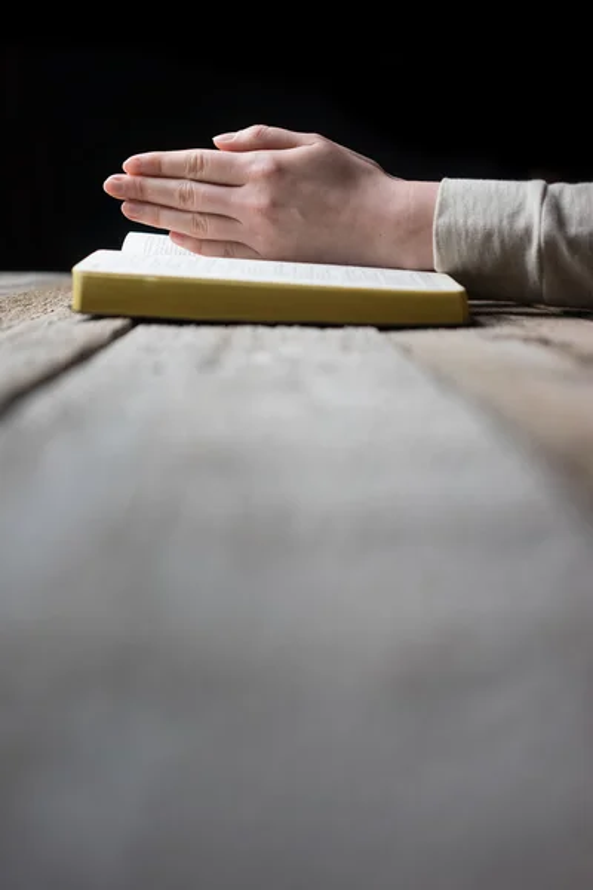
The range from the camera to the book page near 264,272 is 694 millimeters.
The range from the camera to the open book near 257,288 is 664 millimeters.
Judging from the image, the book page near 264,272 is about 206 millimeters long.
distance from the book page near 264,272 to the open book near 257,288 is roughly 33 millimeters
